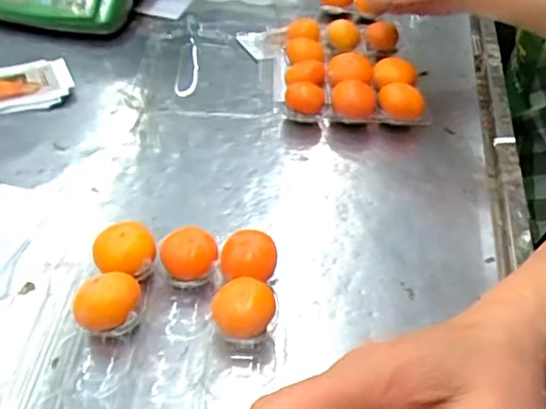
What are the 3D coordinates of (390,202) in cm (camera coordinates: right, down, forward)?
(11.8, -0.2, 59.0)

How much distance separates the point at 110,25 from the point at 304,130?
339 millimetres

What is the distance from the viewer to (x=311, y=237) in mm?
548

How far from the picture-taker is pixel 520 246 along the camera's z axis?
20.30 inches

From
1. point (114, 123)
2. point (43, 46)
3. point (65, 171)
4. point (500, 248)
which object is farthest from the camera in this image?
point (43, 46)

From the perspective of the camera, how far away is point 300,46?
0.763 m

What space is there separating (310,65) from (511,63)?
1.108 feet

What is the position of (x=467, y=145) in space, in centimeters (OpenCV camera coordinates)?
(22.2, -6.8, 67.1)

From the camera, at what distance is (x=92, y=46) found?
0.808 meters

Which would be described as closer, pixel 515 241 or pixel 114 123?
pixel 515 241

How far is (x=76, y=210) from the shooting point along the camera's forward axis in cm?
57.1

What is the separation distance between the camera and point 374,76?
2.305ft

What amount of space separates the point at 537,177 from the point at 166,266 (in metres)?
0.508

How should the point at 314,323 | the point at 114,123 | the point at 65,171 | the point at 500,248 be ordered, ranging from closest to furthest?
the point at 314,323, the point at 500,248, the point at 65,171, the point at 114,123

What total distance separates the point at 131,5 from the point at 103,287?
54.6cm

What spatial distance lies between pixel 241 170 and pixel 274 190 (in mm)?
50

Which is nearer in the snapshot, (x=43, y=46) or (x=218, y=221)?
(x=218, y=221)

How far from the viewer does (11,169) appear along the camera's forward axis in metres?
0.616

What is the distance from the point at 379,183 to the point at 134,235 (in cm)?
26.2

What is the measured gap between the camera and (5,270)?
1.667 feet

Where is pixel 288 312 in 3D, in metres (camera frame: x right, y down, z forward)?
(0.013, 0.089, 0.481)

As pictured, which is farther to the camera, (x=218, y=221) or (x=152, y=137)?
(x=152, y=137)

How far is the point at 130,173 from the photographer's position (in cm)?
62.1
